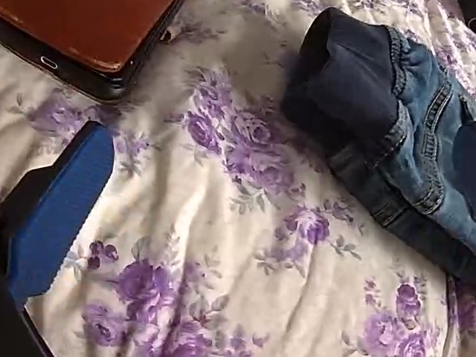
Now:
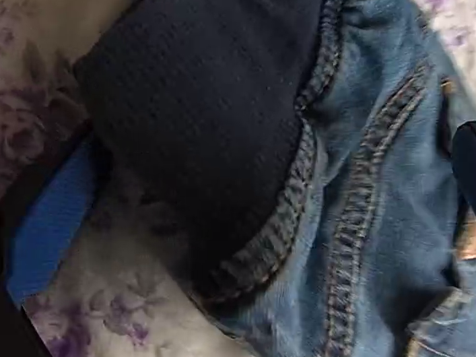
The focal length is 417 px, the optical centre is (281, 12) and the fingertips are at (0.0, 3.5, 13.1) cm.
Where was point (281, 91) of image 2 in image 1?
[385, 86]
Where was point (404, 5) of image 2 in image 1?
[426, 59]
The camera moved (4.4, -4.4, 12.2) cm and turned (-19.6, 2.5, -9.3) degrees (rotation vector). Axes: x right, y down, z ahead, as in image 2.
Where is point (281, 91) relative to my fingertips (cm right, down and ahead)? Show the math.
Same point in image 1: (385, 86)
Lens distortion: small
Corrected for the turn = (385, 86) rotated by (19.6, -2.5, 9.3) degrees = (364, -43)
Disparity in y = -43 − 91 = -134 px
Pixels from centre = -43 − 12 = -55 px
Depth = (focal length × move down − pixels from centre × move ahead) / disparity = (417 × (-4.4) − (-55) × 12.2) / (-134) = (-1834.8 − (-671)) / (-134) = -1163.8 / (-134) = 8.7 cm
Right of the camera = (x − centre x) × depth / focal length = (281 − 281) × 8.7 / 417 = 0.0 cm
Down from the camera = (y − centre y) × depth / focal length = (91 − 12) × 8.7 / 417 = 1.6 cm
From the fingertips = (right, down, depth) − fingertips = (0.0, 1.6, 8.7) − (0.0, 3.5, 13.1) = (0.0, -1.9, -4.4) cm
Would the fingertips close on that exact spot? no
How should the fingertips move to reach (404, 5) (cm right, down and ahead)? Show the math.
Same point in image 1: (426, 59)
Lens distortion: too large to triangulate
Depth ≈ 13.9 cm
Right of the camera ≈ 4.3 cm
Down from the camera ≈ -0.2 cm
From the fingertips = (right, down, depth) − fingertips = (4.3, -0.2, 13.9) − (0.0, 3.5, 13.1) = (4.3, -3.7, 0.8) cm
Would the fingertips close on that exact spot? no
